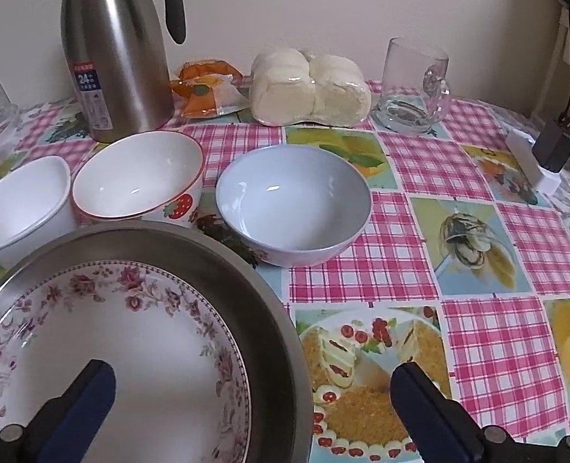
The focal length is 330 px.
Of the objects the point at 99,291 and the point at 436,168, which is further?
the point at 436,168

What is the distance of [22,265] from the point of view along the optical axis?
0.18 metres

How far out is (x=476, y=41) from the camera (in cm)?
47.5

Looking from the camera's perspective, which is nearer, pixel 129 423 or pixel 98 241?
pixel 129 423

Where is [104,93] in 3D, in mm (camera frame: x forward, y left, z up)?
(326, 206, 170)

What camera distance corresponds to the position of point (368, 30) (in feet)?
1.57

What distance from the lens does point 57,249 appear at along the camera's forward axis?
19.1cm

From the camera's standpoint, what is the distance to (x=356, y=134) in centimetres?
39.6

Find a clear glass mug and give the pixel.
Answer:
(414, 85)

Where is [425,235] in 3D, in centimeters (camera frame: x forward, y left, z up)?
(29.1, -13.2, -0.1)

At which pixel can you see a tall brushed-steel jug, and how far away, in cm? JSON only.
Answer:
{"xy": [117, 53], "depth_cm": 30.2}

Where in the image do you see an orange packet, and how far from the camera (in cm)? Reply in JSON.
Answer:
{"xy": [207, 88], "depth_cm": 38.4}

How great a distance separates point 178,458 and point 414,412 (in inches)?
4.98

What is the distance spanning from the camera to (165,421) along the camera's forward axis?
0.497 ft

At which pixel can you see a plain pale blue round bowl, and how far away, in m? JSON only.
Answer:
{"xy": [293, 204], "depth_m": 0.279}

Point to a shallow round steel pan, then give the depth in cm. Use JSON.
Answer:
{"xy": [277, 317], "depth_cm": 16.2}

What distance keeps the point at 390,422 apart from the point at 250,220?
0.591 feet

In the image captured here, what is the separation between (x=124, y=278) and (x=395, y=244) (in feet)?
0.72

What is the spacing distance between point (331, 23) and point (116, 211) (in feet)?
1.47

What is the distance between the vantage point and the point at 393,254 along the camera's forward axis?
10.77 inches

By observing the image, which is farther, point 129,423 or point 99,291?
point 99,291

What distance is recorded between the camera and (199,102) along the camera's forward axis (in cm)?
38.1
